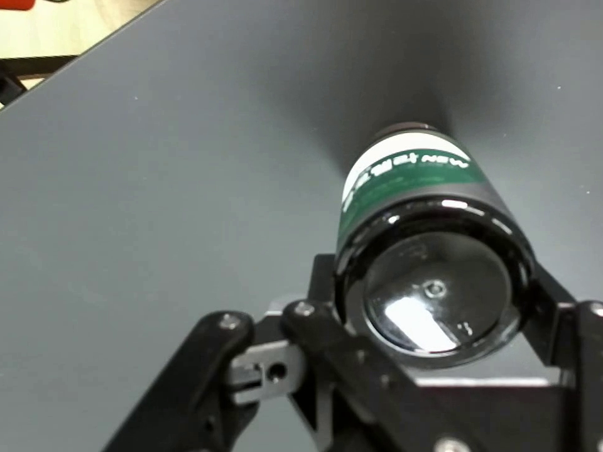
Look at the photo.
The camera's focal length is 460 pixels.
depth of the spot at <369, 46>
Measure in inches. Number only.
8.9
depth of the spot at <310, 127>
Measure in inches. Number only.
9.7
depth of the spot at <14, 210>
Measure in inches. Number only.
11.8
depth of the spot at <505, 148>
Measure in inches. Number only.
9.2
